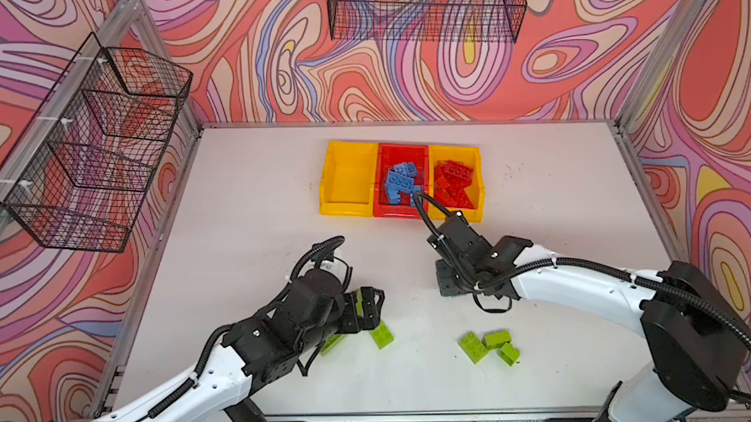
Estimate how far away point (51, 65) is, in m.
0.753
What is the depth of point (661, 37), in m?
1.086
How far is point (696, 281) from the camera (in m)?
0.473
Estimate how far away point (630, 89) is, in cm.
122.4
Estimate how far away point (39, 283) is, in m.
0.725
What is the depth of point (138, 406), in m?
0.473
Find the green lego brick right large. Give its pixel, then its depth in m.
(471, 344), 0.844 m
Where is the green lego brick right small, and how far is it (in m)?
(491, 339), 0.847 m
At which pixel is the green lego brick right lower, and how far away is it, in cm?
(508, 352), 82.2 cm
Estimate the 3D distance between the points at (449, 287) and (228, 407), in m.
0.391
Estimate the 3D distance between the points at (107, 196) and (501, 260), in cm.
66.0
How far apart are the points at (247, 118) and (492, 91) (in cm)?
68.6
